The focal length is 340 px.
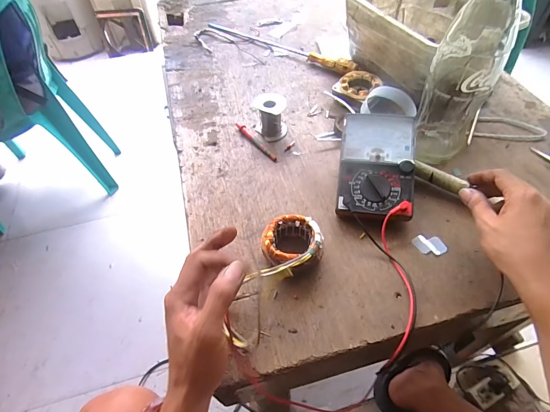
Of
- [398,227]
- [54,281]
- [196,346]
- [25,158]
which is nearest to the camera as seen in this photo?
[196,346]

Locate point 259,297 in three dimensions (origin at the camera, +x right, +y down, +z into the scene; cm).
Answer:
(-1.9, 11.1, 40.6)

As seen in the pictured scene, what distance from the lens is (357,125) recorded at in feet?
1.569

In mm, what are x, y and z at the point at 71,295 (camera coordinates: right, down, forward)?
(-673, 297, 1113)

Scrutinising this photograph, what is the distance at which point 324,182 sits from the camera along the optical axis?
0.505 m

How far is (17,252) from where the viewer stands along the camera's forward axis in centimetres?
121.4

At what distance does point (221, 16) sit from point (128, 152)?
0.927 m

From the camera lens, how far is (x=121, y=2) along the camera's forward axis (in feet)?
7.131

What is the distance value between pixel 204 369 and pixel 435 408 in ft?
1.727

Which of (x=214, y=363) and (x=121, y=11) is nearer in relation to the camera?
(x=214, y=363)

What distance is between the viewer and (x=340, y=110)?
0.601 meters

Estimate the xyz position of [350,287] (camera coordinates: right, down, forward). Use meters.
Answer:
(0.090, 0.098, 0.404)

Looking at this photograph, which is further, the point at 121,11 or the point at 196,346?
the point at 121,11

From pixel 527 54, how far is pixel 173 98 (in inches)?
90.76

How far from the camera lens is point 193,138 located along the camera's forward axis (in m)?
0.571

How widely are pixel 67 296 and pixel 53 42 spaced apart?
74.64 inches

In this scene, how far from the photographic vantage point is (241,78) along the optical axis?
2.211 ft

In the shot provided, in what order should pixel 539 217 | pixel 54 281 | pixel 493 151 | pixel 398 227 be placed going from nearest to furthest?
pixel 539 217 < pixel 398 227 < pixel 493 151 < pixel 54 281

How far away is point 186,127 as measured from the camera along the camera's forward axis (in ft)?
1.927

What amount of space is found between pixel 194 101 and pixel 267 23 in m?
0.330

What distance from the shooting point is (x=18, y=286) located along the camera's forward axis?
1.134 meters

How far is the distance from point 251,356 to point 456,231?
0.307 m

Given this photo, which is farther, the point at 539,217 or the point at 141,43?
the point at 141,43
